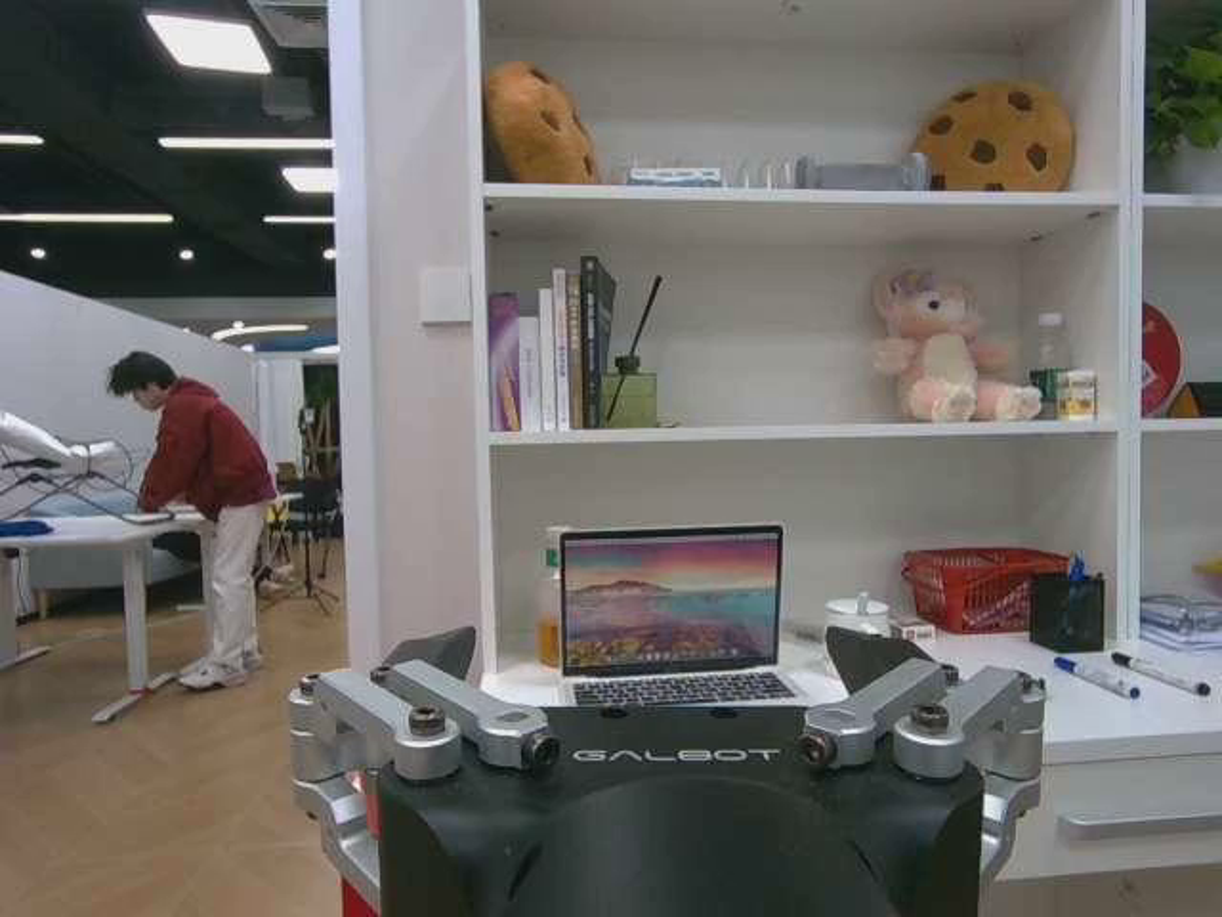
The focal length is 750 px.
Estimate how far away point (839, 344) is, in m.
1.35
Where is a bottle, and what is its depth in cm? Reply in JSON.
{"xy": [1054, 362], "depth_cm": 124.0}
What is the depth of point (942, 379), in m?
1.19
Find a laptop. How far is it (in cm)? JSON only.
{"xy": [669, 610], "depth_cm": 100.7}
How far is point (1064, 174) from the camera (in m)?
1.23
